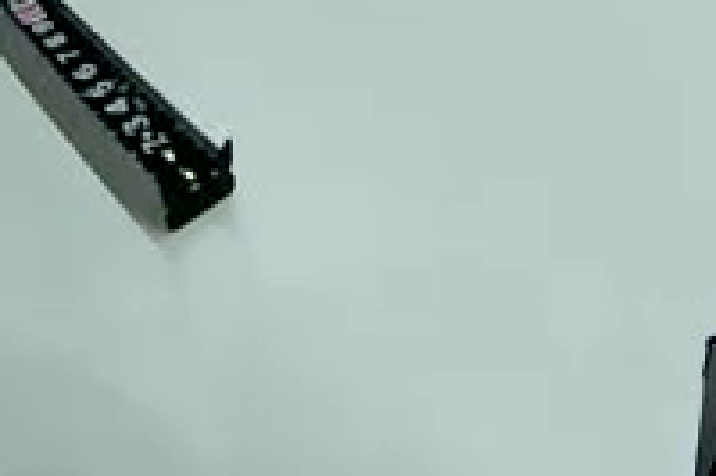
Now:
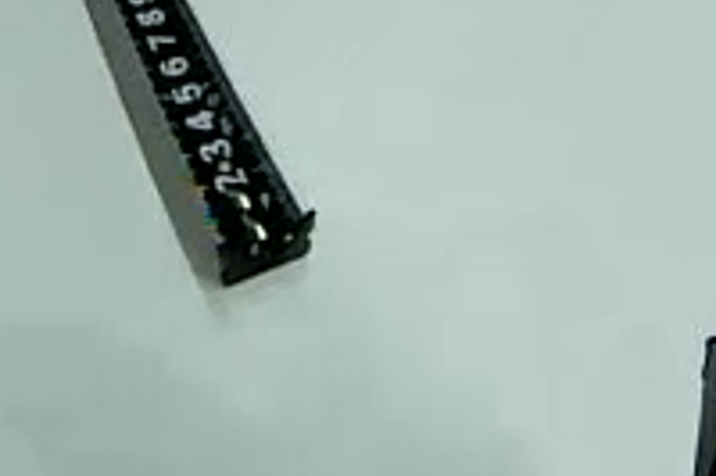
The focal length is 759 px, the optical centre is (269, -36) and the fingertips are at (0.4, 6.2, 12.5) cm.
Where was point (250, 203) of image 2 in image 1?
[176, 156]
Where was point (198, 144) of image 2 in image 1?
[120, 123]
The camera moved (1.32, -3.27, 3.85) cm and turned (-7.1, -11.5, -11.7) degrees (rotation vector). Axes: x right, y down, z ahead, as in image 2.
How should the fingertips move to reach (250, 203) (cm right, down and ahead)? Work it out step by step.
Same point in image 1: (176, 156)
Lens distortion: small
With the camera's turn undone = (176, 156) rotated by (7.1, 11.5, 11.7) degrees = (302, 51)
Disparity in y = 51 - 203 = -152 px
Pixels from centre = 51 - (-36) = 87 px
Depth = (focal length * move down - pixels from centre * move ahead) / disparity = (759 * (-3.27) - 87 * 3.85) / (-152) = (-2481.93 - 334.95) / (-152) = -2816.88 / (-152) = 18.5 cm
Right of the camera ~ -0.5 cm
Down from the camera ~ 6.1 cm
Offset = (right, down, depth) - fingertips = (-0.5, 6.1, 18.5) - (0.4, 6.2, 12.5) = (-0.9, -0.1, 6.0) cm
Is that point where the fingertips would close? no
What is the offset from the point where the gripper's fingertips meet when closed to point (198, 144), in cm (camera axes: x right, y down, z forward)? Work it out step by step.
Same point in image 1: (120, 123)
Lens distortion: small
With the camera's turn undone = (120, 123) rotated by (7.1, 11.5, 11.7) degrees = (256, 8)
Disparity in y = 8 - 144 = -136 px
Pixels from centre = 8 - (-36) = 44 px
Depth = (focal length * move down - pixels from centre * move ahead) / disparity = (759 * (-3.27) - 44 * 3.85) / (-136) = (-2481.93 - 169.4) / (-136) = -2651.33 / (-136) = 19.5 cm
Right of the camera = (x - centre x) * depth / focal length = (198 - 269) * 19.5 / 759 = -1.8 cm
Down from the camera = (y - centre y) * depth / focal length = (144 - (-36)) * 19.5 / 759 = 4.6 cm
Offset = (right, down, depth) - fingertips = (-1.8, 4.6, 19.5) - (0.4, 6.2, 12.5) = (-2.2, -1.6, 7.0) cm
Is that point where the fingertips would close? no
